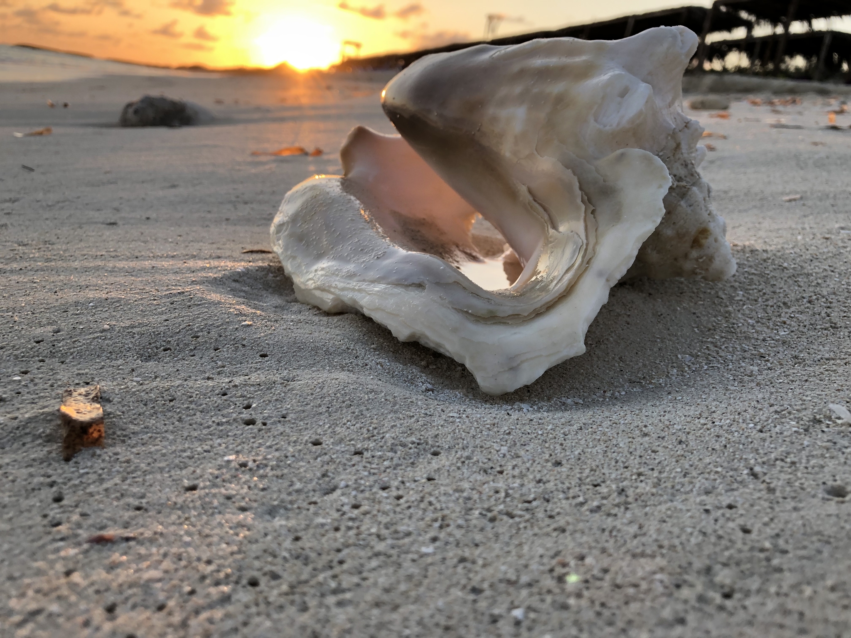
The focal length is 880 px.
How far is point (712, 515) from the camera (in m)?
0.265
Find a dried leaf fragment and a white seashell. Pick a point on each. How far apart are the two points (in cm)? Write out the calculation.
Dried leaf fragment: pixel (81, 419), depth ≈ 29.2 cm
White seashell: pixel (530, 194), depth ≈ 40.7 cm
Difference across the image ≈ 18.7 cm
Depth difference = 40.7 − 29.2 = 11.5 cm
Straight-line distance = √(difference across the image² + depth difference²) = √(18.7² + 11.5²) = 22.0 cm
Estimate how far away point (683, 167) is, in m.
0.398
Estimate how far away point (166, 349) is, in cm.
35.6
